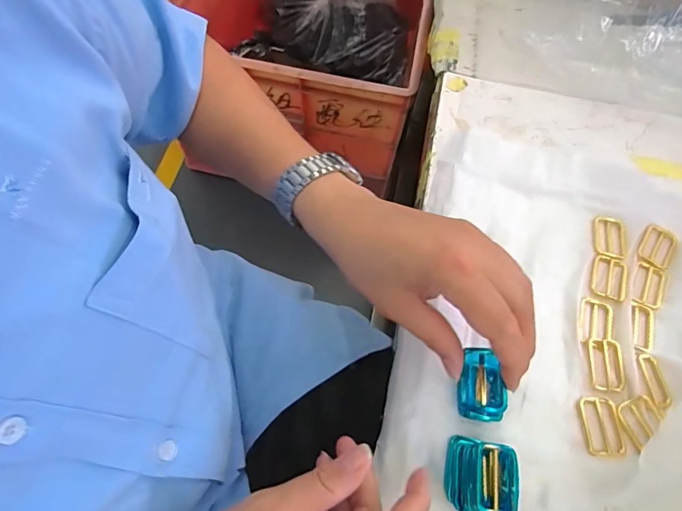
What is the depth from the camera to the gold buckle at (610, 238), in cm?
42.9
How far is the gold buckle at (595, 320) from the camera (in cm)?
38.9
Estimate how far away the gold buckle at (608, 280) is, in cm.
41.0
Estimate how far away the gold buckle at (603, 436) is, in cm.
35.3
